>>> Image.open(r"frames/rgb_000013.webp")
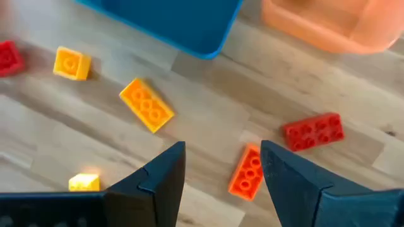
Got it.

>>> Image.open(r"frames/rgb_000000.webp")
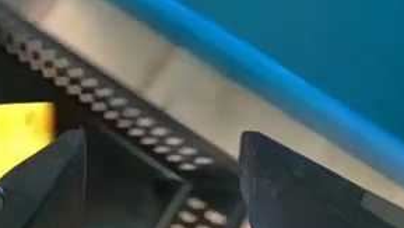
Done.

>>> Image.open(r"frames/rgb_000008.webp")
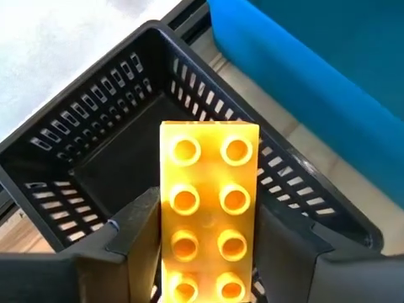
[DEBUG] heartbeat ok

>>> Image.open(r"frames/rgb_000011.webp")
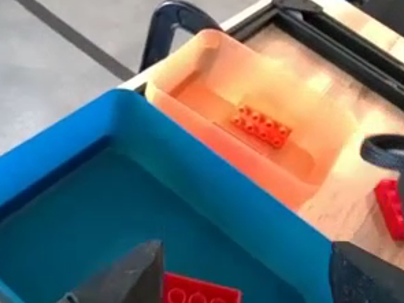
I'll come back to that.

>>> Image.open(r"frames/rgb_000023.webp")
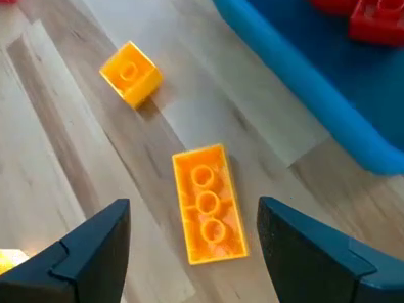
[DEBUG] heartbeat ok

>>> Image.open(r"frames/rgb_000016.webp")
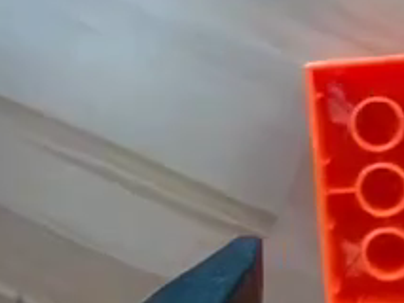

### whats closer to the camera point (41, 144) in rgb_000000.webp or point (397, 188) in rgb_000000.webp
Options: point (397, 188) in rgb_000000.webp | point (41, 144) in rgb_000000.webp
point (41, 144) in rgb_000000.webp

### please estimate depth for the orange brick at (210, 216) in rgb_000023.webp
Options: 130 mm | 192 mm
192 mm

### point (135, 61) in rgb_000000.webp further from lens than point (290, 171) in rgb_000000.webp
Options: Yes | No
Yes

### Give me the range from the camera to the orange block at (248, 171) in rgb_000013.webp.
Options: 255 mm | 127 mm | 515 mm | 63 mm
255 mm

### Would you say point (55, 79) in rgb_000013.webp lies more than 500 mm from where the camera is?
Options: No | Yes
No

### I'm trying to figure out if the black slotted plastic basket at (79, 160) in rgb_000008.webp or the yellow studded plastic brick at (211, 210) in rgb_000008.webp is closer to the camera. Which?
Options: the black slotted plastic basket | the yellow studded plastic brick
the yellow studded plastic brick

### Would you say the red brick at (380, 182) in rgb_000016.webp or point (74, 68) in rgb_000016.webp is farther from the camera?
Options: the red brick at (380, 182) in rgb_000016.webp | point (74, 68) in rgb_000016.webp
point (74, 68) in rgb_000016.webp

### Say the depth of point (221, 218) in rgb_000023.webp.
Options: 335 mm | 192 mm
192 mm

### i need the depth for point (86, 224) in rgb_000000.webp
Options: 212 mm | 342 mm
212 mm

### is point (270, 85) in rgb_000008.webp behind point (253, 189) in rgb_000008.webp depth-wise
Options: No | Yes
Yes

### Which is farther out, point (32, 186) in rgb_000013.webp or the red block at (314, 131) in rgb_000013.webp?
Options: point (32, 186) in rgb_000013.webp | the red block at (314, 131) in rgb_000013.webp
point (32, 186) in rgb_000013.webp

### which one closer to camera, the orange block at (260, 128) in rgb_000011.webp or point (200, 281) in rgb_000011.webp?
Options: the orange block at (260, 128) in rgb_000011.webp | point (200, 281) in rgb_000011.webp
point (200, 281) in rgb_000011.webp

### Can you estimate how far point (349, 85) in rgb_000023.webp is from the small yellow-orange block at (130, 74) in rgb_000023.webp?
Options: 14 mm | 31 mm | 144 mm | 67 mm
144 mm

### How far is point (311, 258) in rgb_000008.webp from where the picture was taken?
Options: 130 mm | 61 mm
61 mm

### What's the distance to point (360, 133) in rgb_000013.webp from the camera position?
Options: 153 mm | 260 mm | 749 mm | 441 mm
260 mm

